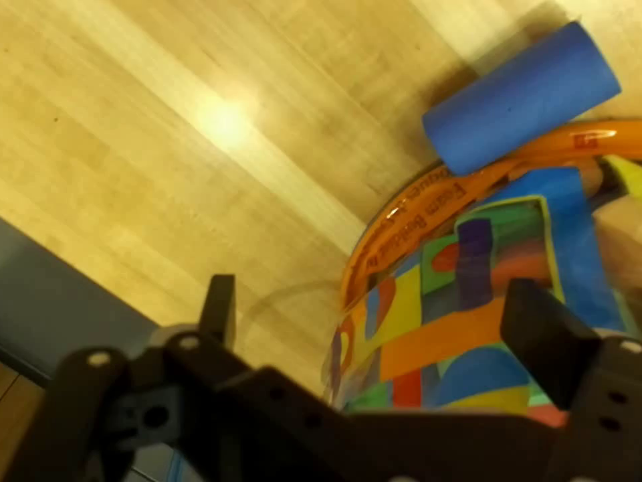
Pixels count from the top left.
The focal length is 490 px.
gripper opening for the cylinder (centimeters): 3.5
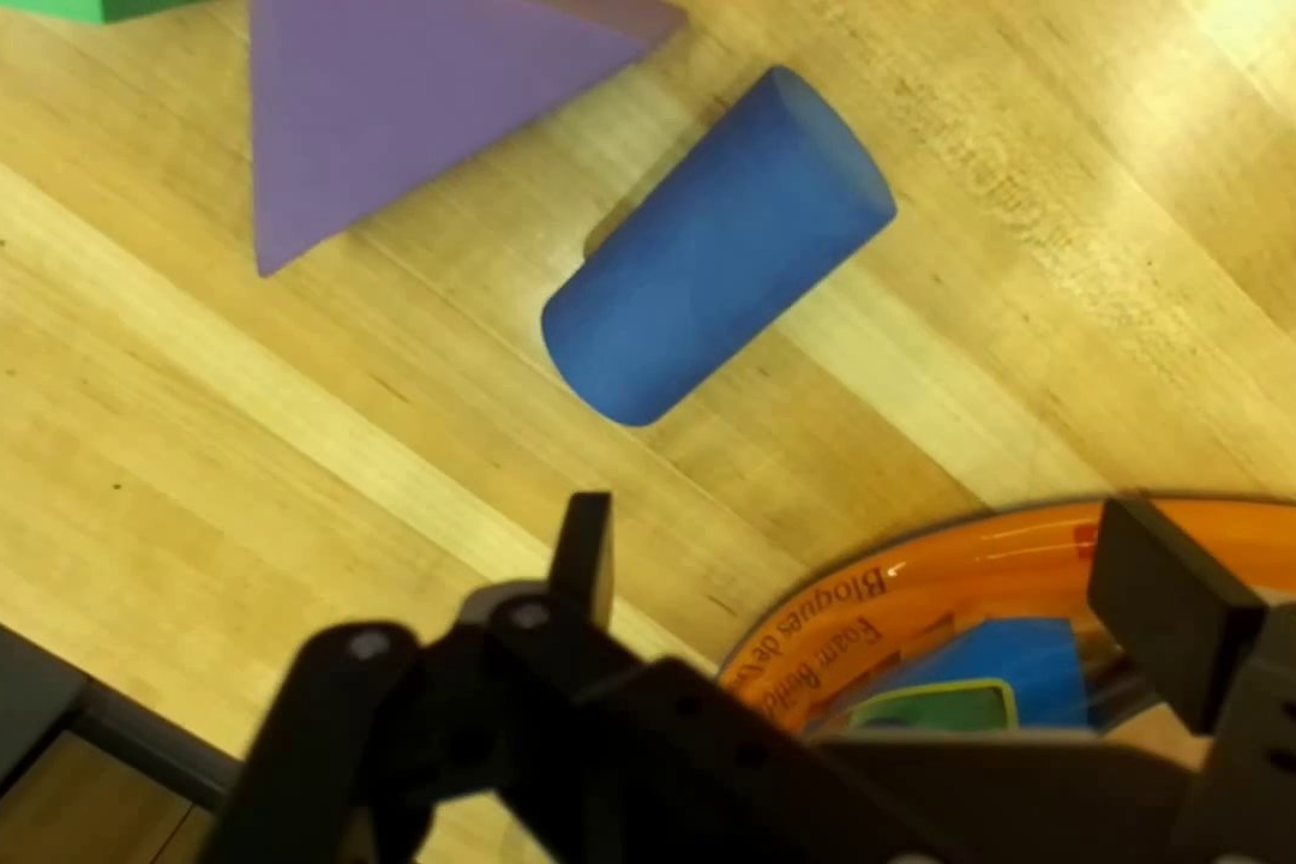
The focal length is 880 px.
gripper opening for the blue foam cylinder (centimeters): 3.8
